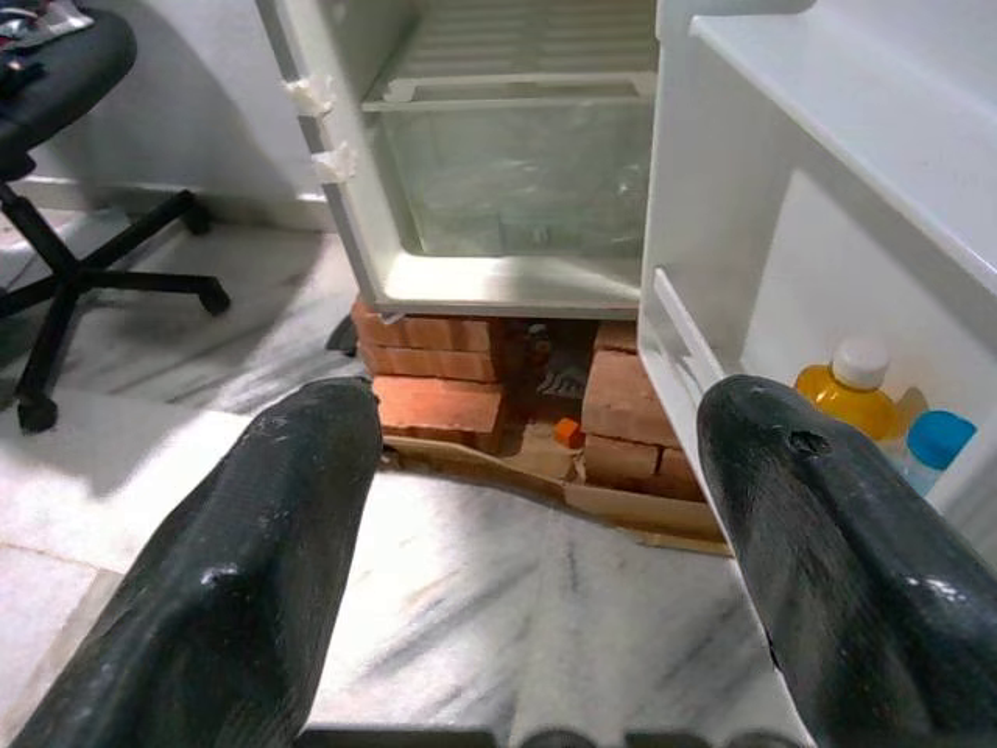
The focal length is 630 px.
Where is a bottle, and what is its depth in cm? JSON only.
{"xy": [843, 388], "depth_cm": 38.5}
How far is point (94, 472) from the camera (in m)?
1.005
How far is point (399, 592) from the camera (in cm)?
82.5
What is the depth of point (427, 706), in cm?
73.4
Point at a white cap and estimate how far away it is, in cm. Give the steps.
Location: (860, 362)
Endpoints: (860, 337), (860, 388)
Size in pixels = 388 − 337 = 51 px
Real size ≈ 3.2 cm
Depth = focal length × real size ÷ size in pixels = 630 × 3.2 ÷ 51 = 39.5 cm
